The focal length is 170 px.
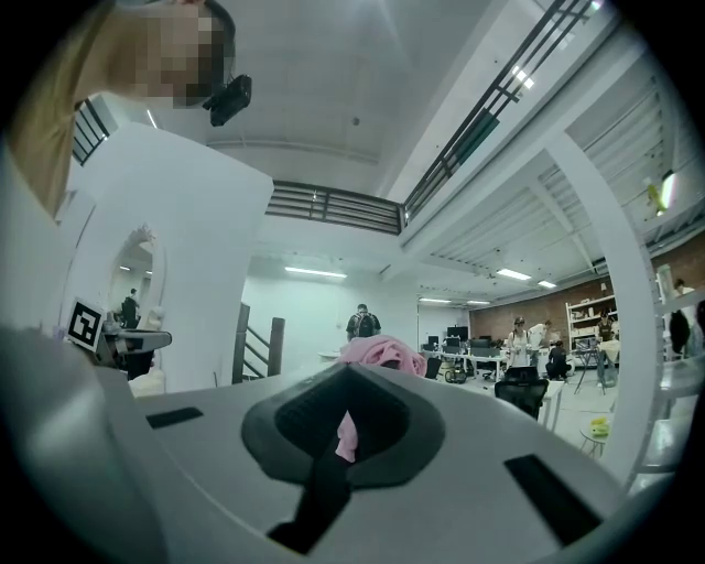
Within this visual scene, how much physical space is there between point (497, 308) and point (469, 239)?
15.699 ft

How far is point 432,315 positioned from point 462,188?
5694mm

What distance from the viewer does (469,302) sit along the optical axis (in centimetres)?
535.7

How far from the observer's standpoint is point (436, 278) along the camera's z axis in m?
4.293

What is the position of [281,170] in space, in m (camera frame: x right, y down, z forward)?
(-2.400, -3.823, 4.932)

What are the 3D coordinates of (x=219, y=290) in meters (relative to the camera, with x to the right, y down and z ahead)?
(-0.641, 0.049, 0.694)

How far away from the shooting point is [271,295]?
10.838ft

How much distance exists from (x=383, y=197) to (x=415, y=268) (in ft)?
8.581

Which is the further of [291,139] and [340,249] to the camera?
[291,139]

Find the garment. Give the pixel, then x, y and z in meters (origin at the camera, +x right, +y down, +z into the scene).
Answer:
(379, 354), at (0.069, 0.176, 0.374)

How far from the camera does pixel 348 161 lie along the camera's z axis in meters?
4.707

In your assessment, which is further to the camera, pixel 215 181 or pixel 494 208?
pixel 494 208

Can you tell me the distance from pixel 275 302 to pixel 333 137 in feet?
15.833

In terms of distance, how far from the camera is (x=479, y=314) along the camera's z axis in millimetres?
5840

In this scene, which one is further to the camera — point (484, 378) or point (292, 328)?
point (484, 378)

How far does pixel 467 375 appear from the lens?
4.305m

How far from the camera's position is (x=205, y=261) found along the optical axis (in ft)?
2.280

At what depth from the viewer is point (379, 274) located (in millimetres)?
4095
